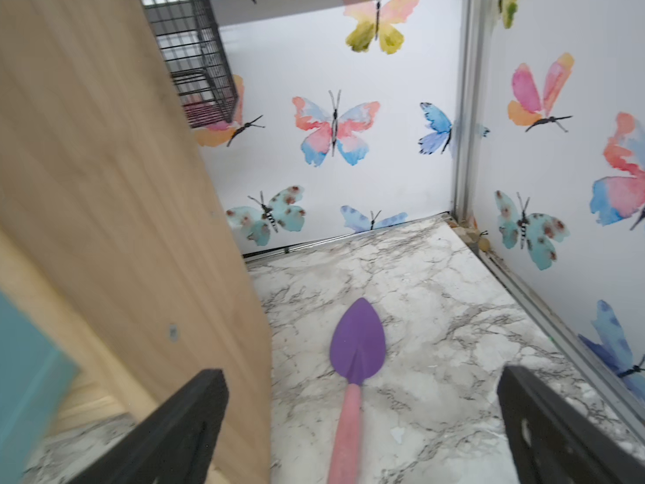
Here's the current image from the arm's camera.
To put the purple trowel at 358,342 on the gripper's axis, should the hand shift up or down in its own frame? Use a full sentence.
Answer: For pointing at the purple trowel at 358,342, the required vertical shift in the gripper's frame is down.
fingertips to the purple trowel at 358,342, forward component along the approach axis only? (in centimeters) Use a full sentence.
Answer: In the pointing direction, the distance still to close between the jaws and the purple trowel at 358,342 is 21.2 cm.
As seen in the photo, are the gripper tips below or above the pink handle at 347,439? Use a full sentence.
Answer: In the photo, the gripper tips are above the pink handle at 347,439.
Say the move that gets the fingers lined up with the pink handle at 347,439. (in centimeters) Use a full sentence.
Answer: To center the pink handle at 347,439 on the tool axis, the gripper moves 0.7 cm to the left and 21.0 cm down.
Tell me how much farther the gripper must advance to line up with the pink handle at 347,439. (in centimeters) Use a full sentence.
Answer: Moving straight along its axis, the tool tip reaches the level of the pink handle at 347,439 after 10.0 cm.
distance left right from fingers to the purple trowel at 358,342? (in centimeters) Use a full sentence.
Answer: The sideways correction needed to align the end effector with the purple trowel at 358,342 is 0.4 cm to the right.
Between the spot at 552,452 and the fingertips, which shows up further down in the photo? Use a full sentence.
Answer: In the photo, the spot at 552,452 appears further down.
